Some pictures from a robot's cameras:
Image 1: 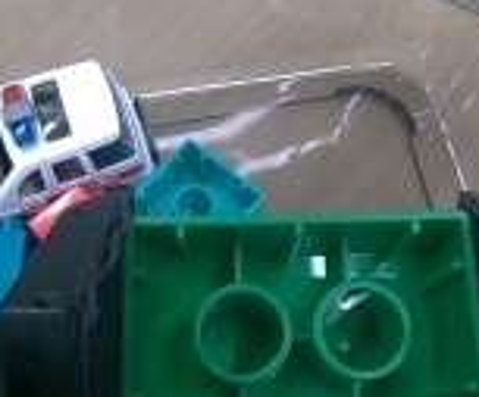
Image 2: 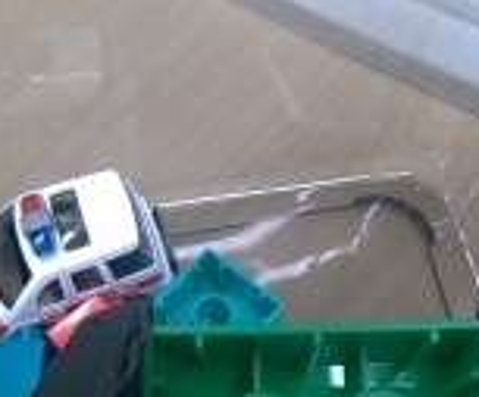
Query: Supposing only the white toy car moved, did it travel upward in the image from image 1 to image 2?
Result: No
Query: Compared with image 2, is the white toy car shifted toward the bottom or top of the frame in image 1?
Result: Top
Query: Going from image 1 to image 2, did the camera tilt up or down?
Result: Up
